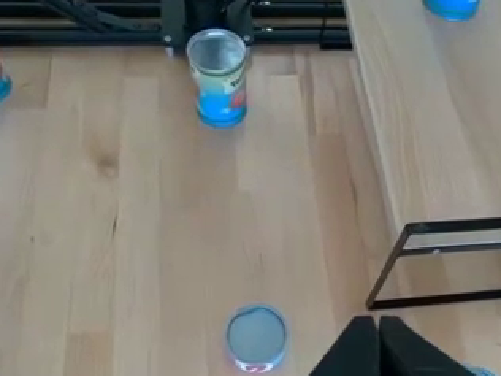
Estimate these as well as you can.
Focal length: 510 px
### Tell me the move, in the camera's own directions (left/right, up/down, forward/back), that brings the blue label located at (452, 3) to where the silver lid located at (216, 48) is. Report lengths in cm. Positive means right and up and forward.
[-27.3, -4.3, +2.1]

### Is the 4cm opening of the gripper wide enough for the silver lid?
no

